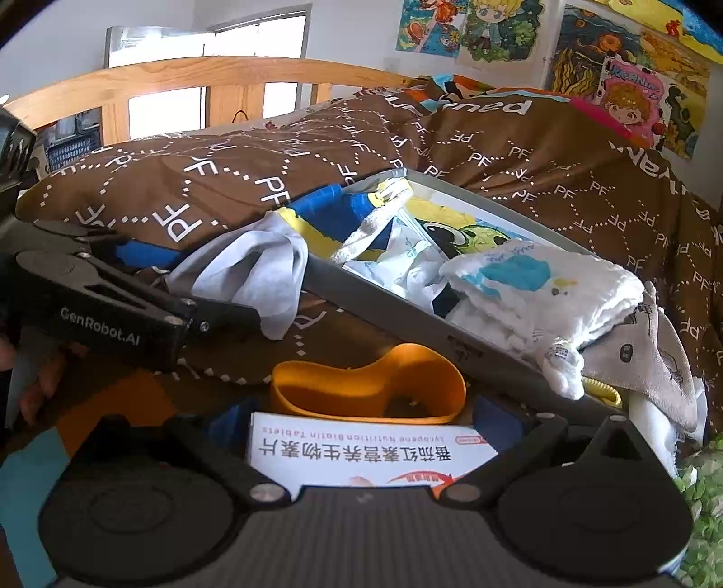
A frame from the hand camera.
Of the wooden bed rail at [203, 76] and the white tablet box at [371, 457], which has the smaller depth? Use a full sentence. Between the wooden bed rail at [203, 76] and the white tablet box at [371, 457], the one more in the foreground is the white tablet box.
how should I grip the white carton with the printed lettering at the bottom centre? Hold it by opposite sides with light, even pressure so the cardboard doesn't crush.
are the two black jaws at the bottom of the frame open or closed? Open, spread apart
How far does point [532, 304] lie from the point of view of this shot? Use a full sentence. In this image, the depth of point [532, 304] is roughly 193 millimeters.
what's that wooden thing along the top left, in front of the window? A wooden bed rail
Give me the depth of the tray at [393, 311]. Use a full sentence. The distance between the camera and the tray at [393, 311] comes out to 210 millimeters.
Does the towel at [542, 289] appear closer to the camera than the orange cup at [371, 385] in this picture? Nope
